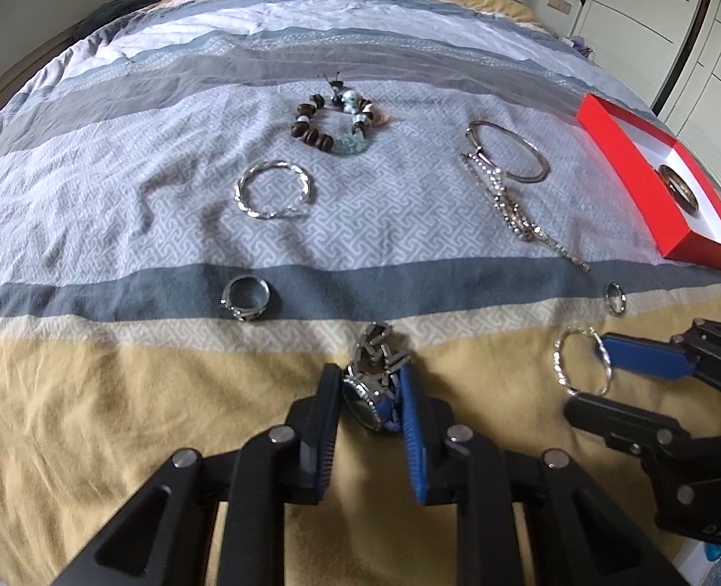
When you look at this photo, can you tell me which of the two, the surface at (219, 131) or the surface at (149, 337), is positioned farther away from the camera that took it?
surface at (219, 131)

Need depth of the surface at (207, 125) from the camera. Measure in centimetres. Leave out the unit.
18.3

Given the surface at (382, 292) and the surface at (338, 537), return the one closer to the camera.
surface at (338, 537)

